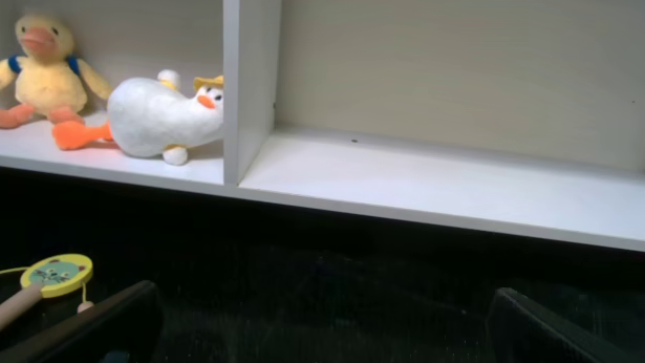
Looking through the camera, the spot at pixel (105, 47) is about 17.1 in away.
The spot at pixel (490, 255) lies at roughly 15.1 in from the camera.
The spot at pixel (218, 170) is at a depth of 13.1 in.
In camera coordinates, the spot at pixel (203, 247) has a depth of 13.9 in.
